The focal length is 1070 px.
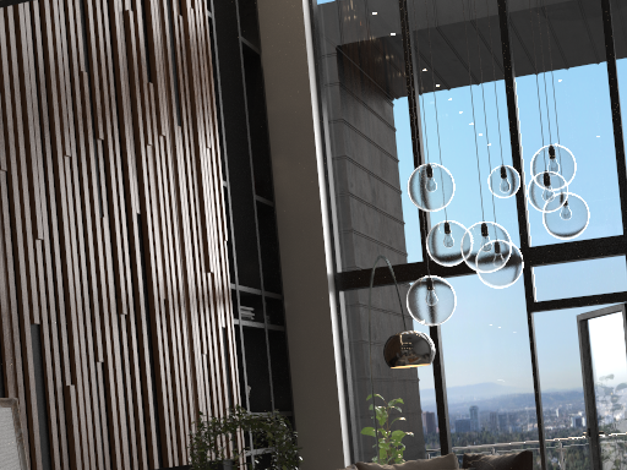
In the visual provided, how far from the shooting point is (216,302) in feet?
25.6

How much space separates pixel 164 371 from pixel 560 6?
474 cm

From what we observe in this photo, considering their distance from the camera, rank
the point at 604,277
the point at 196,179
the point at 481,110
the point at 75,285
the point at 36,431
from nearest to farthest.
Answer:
1. the point at 36,431
2. the point at 75,285
3. the point at 196,179
4. the point at 604,277
5. the point at 481,110

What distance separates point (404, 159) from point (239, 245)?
1654mm

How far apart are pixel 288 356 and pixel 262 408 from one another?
2.09 feet

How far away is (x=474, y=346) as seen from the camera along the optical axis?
9.12m

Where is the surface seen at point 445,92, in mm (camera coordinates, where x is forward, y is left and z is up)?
(9533, -1151, 1225)

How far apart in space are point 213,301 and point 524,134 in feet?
10.5

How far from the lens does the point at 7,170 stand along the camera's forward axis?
19.0 feet

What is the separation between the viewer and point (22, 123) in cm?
599

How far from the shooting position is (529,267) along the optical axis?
29.4ft

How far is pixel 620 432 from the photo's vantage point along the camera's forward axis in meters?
8.85

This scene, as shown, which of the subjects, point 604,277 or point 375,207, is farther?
point 375,207

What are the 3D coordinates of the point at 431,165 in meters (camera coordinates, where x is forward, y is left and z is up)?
(5.43, -0.59, 0.34)

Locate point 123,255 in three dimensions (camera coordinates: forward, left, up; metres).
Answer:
(6.70, 1.15, -0.13)

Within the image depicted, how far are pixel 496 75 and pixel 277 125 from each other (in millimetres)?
1961

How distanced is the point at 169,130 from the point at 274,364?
105 inches

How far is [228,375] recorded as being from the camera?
7850mm

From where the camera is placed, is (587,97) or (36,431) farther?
(587,97)

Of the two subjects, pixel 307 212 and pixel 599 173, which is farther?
pixel 307 212

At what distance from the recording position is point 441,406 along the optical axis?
9045mm

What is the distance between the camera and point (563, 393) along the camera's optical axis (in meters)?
25.9

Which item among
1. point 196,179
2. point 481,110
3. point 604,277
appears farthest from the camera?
point 481,110
